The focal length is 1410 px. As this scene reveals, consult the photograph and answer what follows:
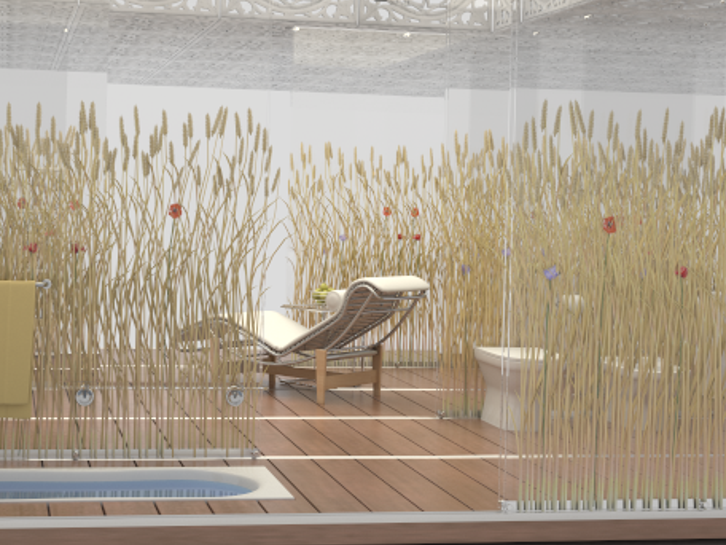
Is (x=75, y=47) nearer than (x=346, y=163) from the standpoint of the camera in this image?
Yes

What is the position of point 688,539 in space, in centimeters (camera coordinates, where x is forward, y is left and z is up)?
(640, -143, -117)

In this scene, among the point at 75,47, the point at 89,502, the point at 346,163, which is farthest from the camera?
the point at 346,163

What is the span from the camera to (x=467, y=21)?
27.6ft

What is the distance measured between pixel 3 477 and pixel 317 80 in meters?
5.13

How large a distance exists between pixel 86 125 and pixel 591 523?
294 cm

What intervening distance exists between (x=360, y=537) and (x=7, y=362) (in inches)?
75.7

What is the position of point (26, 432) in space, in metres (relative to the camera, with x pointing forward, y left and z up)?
(6.69, 1.61, -0.76)

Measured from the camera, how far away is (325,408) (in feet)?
28.7

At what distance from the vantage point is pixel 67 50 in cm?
663

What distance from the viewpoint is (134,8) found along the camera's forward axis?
6699mm

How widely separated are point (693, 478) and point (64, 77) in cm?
338

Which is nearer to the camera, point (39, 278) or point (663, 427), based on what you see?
point (663, 427)

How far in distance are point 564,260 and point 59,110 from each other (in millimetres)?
2487

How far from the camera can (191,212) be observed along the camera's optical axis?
6826 mm

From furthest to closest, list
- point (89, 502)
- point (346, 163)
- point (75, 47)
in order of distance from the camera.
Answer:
point (346, 163) > point (75, 47) > point (89, 502)

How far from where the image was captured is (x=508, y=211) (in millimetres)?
5980

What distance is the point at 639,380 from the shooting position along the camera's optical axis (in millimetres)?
6089

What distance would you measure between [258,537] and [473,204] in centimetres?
331

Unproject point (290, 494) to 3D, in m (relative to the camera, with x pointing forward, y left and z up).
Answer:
(6.14, 0.32, -0.96)

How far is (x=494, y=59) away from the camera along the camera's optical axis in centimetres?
848

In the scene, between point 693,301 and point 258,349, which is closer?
point 693,301

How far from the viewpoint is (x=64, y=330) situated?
22.0ft
